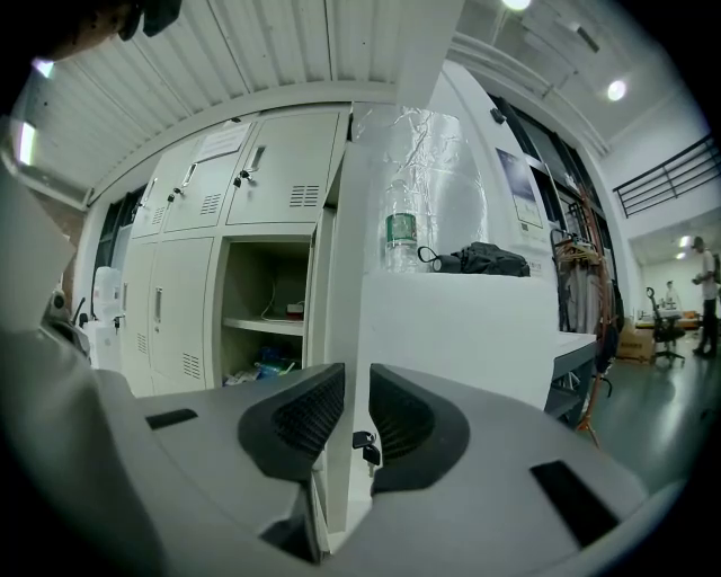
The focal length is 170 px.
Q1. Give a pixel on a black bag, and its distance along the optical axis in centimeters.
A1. (479, 260), 31.2 centimeters

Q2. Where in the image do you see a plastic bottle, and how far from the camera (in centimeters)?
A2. (400, 239), 30.9 centimeters

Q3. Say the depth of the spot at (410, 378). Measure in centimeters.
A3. About 8.9 centimeters

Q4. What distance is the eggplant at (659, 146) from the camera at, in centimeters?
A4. I can't find the eggplant in this picture.

